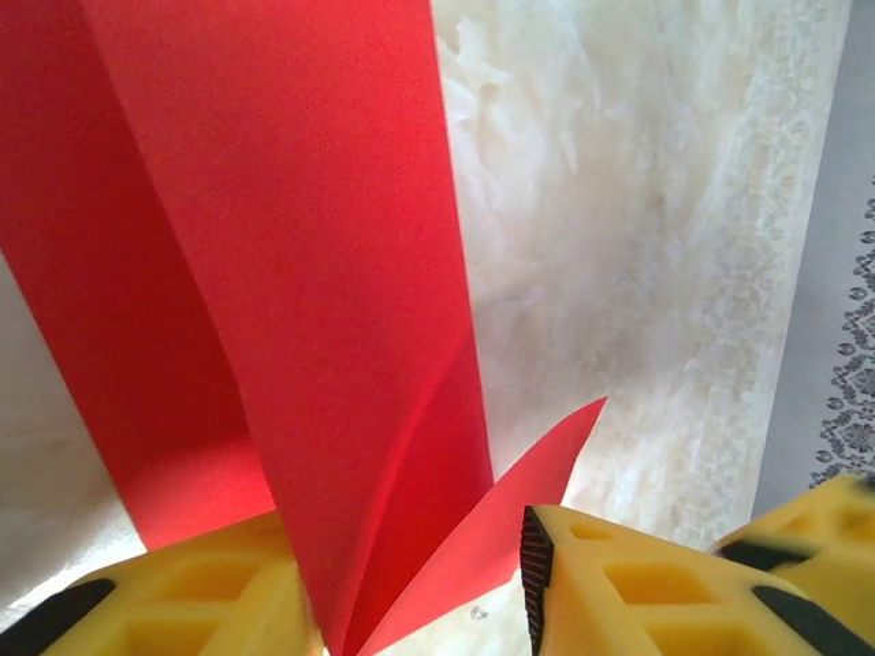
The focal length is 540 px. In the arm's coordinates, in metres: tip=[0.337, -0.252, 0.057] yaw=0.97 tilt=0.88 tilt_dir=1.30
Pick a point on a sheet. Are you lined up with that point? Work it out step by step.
Sheet: at (274, 275)
Going straight down, the gripper lands at: (294, 460)
Offset right in the picture ≈ -0.003 m
Offset up in the picture ≈ 0.042 m
Picture right, in the arm's axes = (cos(yaw), sin(yaw)) = (cos(0.97), sin(0.97)) = (0.565, 0.825)
Picture up, in the arm's axes = (-sin(yaw), cos(yaw)) = (-0.825, 0.565)
Move = offset right · picture right + offset up · picture up = -0.003 · (0.565, 0.825) + 0.042 · (-0.825, 0.565) = (-0.036, 0.021) m
Target = tip + move = (0.337, -0.252) + (-0.036, 0.021) = (0.301, -0.231) m
Length of the move = √((-0.036)² + 0.021²) = 0.042 m
Lined up (within 0.02 m)? 0.042 ≥ 0.02, so no
